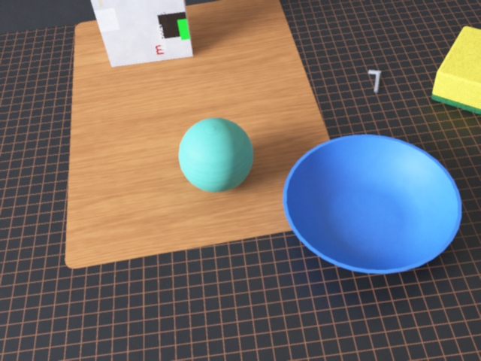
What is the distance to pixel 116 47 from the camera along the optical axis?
662 millimetres

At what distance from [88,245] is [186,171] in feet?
0.362

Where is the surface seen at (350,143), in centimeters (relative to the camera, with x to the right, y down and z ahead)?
(10.2, -3.4, 53.6)

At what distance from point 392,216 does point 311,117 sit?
147 mm

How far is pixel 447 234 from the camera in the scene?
0.465 meters

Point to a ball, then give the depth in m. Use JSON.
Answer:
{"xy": [216, 155], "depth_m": 0.498}

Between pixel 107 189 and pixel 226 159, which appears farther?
pixel 107 189

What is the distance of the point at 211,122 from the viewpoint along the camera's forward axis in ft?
1.685

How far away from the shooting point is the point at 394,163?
0.532 m

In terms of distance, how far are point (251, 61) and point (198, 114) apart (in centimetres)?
10.2

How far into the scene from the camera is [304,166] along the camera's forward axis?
1.717 feet

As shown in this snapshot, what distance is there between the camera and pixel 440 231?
0.479 metres

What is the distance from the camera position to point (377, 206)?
51.9 centimetres

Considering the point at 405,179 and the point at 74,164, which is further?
the point at 74,164

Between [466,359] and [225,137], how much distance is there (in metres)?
0.259

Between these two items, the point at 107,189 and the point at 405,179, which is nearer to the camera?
the point at 405,179

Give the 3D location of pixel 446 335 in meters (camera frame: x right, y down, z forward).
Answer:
(0.158, 0.118, 0.442)

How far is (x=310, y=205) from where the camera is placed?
0.517m
